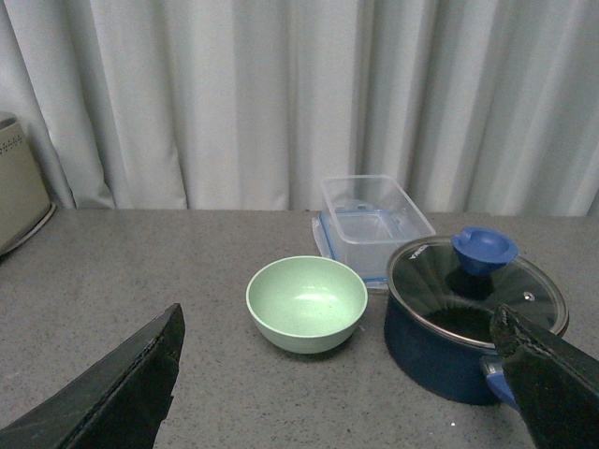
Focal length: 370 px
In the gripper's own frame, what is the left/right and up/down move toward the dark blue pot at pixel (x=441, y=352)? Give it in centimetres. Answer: Right by 12.1 centimetres, down by 19.8 centimetres
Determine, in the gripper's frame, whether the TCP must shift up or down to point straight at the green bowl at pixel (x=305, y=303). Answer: Down
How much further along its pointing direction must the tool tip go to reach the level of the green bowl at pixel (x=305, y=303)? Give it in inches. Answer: 11.2 inches
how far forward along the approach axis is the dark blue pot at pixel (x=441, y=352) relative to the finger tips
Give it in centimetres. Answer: 16.2 centimetres
